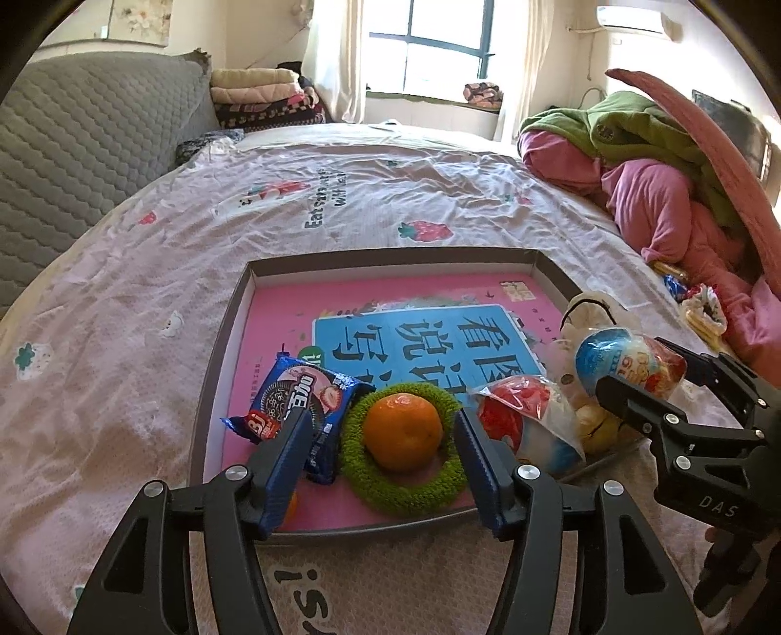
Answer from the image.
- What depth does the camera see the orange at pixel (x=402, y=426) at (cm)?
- 13.9 cm
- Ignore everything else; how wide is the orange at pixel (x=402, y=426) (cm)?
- 3.9 cm
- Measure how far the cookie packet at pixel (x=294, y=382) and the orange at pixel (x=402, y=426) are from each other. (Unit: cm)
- 6.7 cm
